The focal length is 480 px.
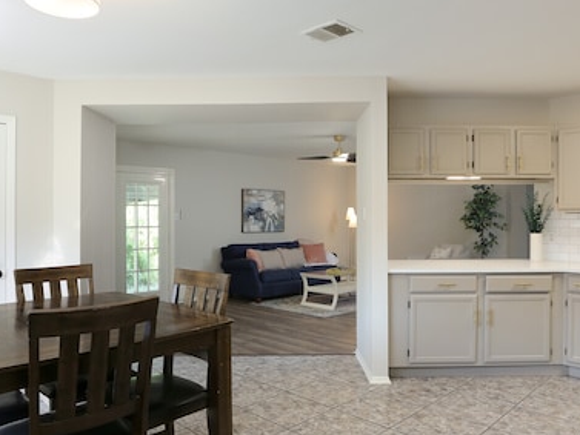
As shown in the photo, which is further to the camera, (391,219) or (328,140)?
(328,140)

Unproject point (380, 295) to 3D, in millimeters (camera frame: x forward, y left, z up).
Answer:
(3691, -694, -606)

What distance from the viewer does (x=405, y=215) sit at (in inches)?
222

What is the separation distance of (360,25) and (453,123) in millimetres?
1871

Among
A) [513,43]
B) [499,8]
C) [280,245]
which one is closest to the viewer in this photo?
[499,8]

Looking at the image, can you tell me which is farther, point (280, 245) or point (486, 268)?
point (280, 245)

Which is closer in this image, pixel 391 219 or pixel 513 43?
pixel 513 43

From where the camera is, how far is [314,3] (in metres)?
2.48

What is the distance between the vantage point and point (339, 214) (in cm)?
1015

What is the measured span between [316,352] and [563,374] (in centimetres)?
205

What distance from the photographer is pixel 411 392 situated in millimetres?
3484

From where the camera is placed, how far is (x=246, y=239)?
8.30m

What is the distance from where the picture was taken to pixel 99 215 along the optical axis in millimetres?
3981

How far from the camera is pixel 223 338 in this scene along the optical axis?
77.0 inches

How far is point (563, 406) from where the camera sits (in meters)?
3.24

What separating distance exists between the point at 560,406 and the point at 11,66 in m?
4.42

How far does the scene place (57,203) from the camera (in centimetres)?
361

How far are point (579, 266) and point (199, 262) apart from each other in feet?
17.2

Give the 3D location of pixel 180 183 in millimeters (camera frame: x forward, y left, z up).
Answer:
(7308, 1682, 514)

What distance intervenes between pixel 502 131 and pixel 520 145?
20 centimetres

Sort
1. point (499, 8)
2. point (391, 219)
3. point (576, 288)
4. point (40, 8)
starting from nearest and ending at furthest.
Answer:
point (40, 8)
point (499, 8)
point (576, 288)
point (391, 219)

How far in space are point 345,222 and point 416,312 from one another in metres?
6.50

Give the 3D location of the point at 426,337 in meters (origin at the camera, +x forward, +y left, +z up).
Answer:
(3.77, -1.07, -0.95)
